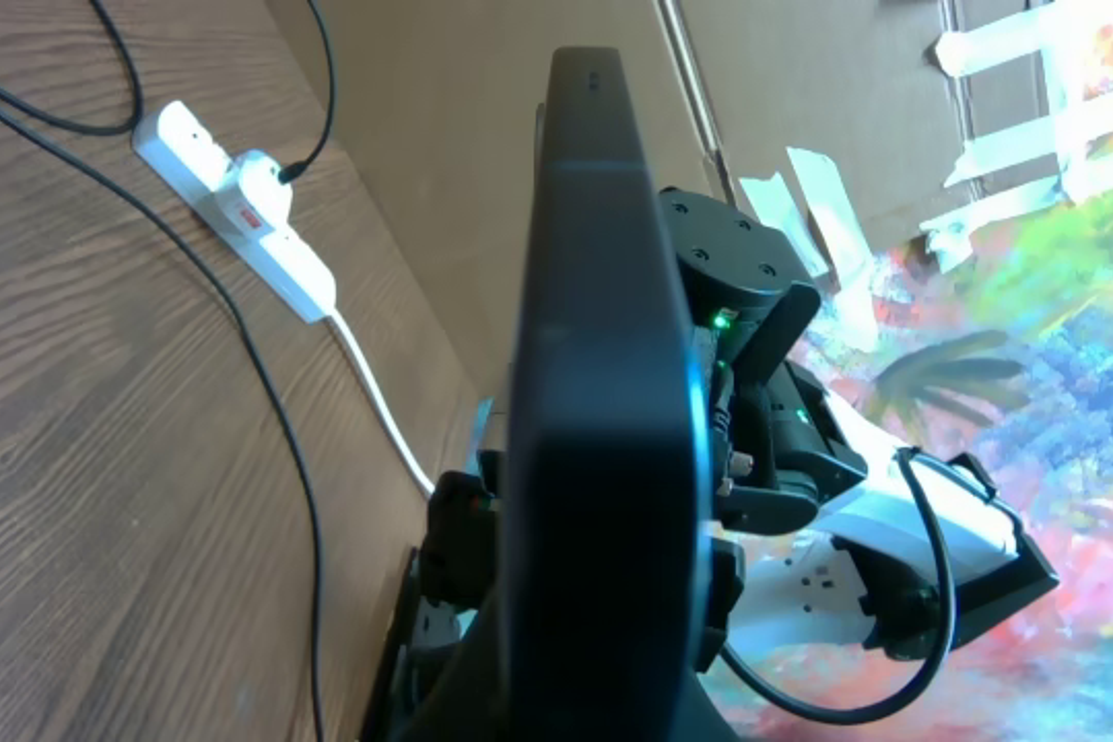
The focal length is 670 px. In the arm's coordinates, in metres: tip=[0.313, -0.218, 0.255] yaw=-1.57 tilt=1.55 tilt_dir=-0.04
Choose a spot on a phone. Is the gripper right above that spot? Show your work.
Phone: at (596, 372)
Where the gripper would land: left of the picture
Offset right in the picture ~ -0.044 m, ignoring height (the point only appears right of the landing spot because of the viewpoint)
Offset up in the picture ~ -0.021 m
Picture right, in the arm's axes = (cos(yaw), sin(yaw)) = (cos(-1.57), sin(-1.57)) = (0.001, -1.000)
Picture up, in the arm's axes = (-sin(yaw), cos(yaw)) = (1.000, 0.001)
Move = offset right * picture right + offset up * picture up = -0.044 * (0.001, -1.000) + (-0.021) * (1.000, 0.001) = (-0.021, 0.044) m
New position = tip + move = (0.313, -0.218) + (-0.021, 0.044) = (0.292, -0.174) m
Distance to move = sqrt((-0.021)**2 + 0.044**2) = 0.049 m
Lined up (within 0.02 m)? 0.049 >= 0.02, so no
